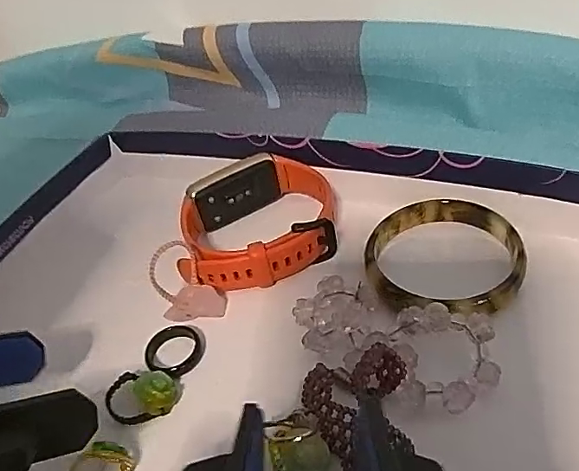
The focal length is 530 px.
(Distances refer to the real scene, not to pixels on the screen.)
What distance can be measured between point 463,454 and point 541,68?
0.215 metres

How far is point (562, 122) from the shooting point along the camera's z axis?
10.30 inches

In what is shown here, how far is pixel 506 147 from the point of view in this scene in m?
0.269

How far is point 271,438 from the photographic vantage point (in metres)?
0.144

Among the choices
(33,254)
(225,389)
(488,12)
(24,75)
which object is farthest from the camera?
(24,75)

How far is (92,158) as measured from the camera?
0.927 ft

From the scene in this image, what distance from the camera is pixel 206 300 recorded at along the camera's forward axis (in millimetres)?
199

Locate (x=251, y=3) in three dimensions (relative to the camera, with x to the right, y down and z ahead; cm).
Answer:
(-2.7, -16.3, 34.6)

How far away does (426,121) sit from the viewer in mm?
304

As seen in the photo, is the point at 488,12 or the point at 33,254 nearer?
the point at 33,254

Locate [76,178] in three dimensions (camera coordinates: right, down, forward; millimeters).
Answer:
(-117, -33, 275)

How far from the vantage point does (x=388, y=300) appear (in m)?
0.180

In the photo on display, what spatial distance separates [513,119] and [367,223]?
0.411 feet

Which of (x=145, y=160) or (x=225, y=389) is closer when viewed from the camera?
(x=225, y=389)

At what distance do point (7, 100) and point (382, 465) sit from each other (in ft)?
1.859

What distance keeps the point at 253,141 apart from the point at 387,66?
109 millimetres

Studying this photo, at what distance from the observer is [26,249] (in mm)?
245

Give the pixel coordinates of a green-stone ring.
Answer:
(297, 459)
